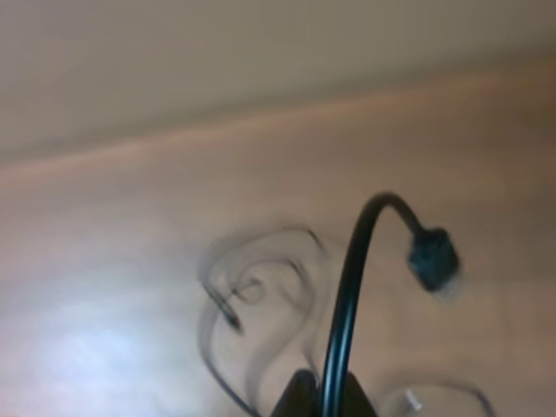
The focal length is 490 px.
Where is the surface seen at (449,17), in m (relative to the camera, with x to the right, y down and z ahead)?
(0.203, -0.226, 0.563)

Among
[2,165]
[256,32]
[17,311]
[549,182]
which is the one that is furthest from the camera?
[2,165]

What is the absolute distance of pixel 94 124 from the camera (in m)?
0.736

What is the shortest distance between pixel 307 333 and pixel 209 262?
158 mm

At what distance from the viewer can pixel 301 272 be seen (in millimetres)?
576

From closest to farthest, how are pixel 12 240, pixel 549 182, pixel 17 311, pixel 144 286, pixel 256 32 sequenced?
1. pixel 549 182
2. pixel 256 32
3. pixel 144 286
4. pixel 17 311
5. pixel 12 240

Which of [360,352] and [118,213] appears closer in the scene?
[360,352]

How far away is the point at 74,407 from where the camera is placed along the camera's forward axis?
587 millimetres

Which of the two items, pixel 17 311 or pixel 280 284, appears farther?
pixel 17 311

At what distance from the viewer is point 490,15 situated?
1.837 feet

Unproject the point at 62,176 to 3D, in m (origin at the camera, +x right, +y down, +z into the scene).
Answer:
(-0.316, -0.048, 0.759)

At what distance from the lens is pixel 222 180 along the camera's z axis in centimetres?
66.8

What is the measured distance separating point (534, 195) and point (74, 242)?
0.593 metres

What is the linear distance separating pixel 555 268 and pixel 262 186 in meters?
0.361

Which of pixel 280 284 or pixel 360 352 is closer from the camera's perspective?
pixel 360 352

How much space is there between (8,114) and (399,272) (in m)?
0.570

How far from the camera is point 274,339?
0.551 meters

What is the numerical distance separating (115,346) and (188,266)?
126 millimetres

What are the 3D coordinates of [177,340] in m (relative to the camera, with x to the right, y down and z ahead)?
(-0.116, 0.155, 0.586)

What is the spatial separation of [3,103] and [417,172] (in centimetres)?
55.4

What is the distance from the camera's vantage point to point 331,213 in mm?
598

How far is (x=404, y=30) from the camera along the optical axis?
0.582 metres

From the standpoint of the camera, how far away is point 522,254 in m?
0.507
